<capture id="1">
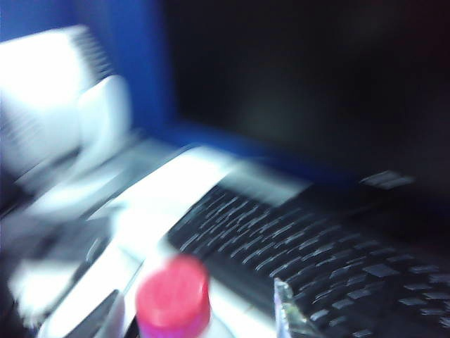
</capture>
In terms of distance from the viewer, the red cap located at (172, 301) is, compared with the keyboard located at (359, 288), closer.
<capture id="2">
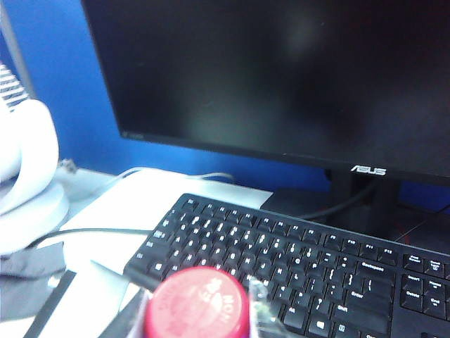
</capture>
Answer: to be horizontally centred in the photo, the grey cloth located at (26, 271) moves right.
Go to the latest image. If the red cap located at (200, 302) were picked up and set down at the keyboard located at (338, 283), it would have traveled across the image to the right.
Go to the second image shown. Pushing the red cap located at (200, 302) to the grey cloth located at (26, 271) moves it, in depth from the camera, farther
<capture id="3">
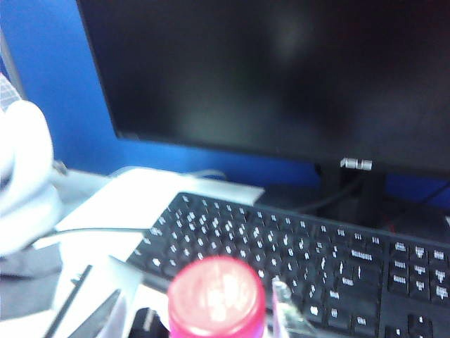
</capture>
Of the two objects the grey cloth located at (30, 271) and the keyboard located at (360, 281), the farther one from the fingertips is the grey cloth.
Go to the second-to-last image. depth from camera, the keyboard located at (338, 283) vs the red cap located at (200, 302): farther
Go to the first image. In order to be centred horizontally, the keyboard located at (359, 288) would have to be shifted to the left.
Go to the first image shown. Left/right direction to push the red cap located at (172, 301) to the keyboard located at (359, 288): right.
